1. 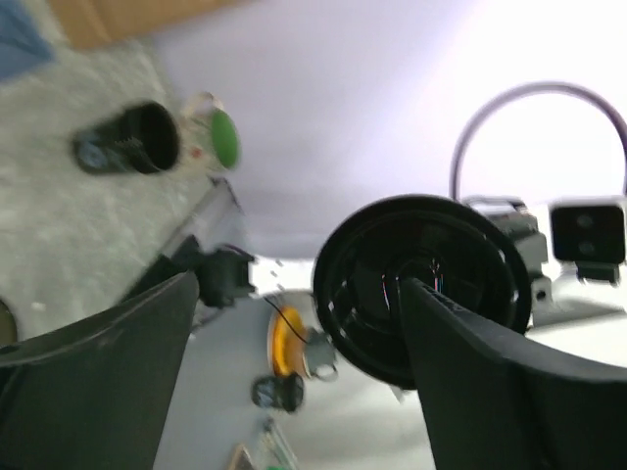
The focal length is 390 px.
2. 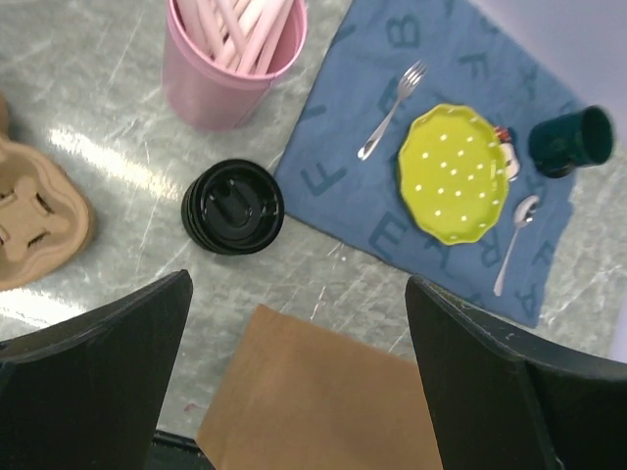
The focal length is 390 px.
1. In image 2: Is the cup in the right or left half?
right
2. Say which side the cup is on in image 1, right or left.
left
